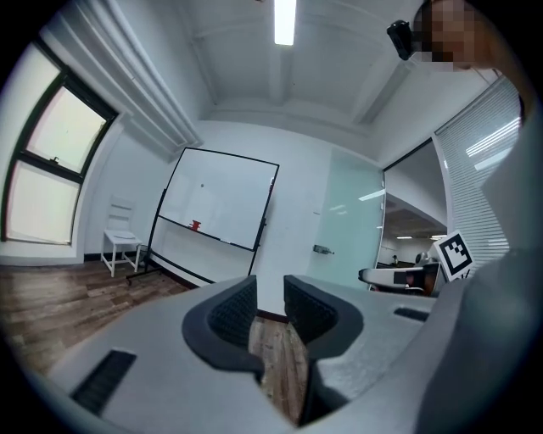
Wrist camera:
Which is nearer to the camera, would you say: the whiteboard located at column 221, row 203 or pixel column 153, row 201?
The whiteboard located at column 221, row 203
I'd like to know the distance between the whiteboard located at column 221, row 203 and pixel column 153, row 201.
138 cm
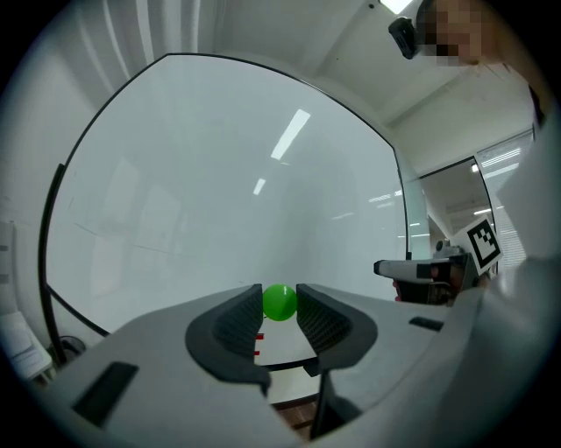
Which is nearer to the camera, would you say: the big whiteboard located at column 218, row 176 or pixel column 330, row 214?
The big whiteboard located at column 218, row 176
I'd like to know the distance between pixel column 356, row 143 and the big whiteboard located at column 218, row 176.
47 cm
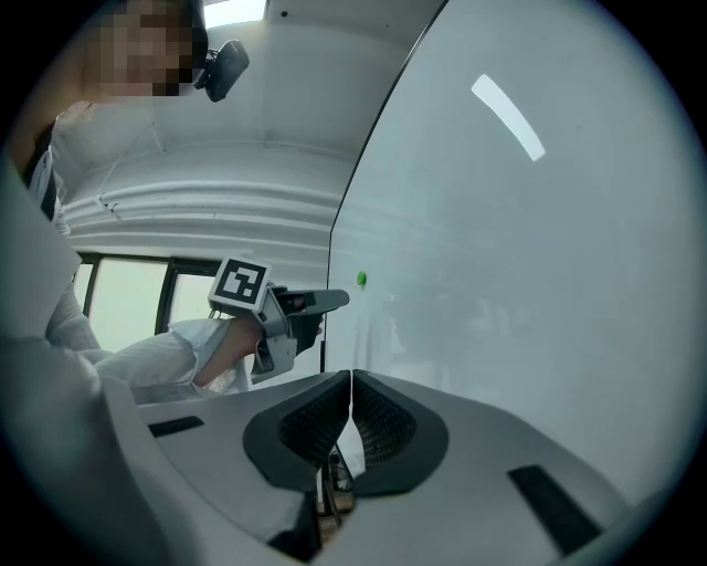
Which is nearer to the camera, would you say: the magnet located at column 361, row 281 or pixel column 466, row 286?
Pixel column 466, row 286
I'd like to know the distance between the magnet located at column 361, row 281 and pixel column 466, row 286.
23 cm
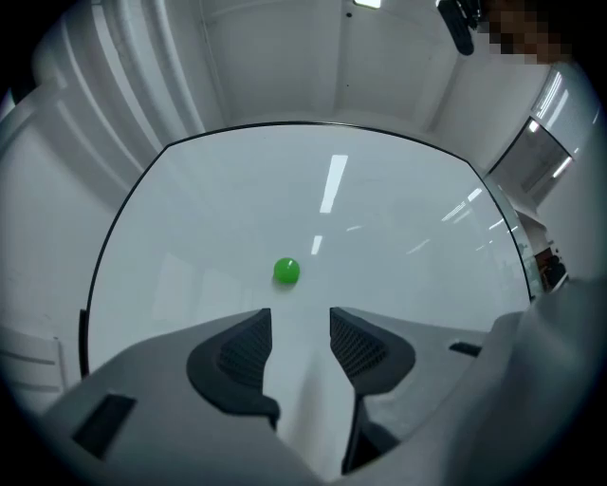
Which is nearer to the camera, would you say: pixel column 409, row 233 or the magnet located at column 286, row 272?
The magnet located at column 286, row 272
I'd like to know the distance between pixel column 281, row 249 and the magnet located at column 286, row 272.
4 cm
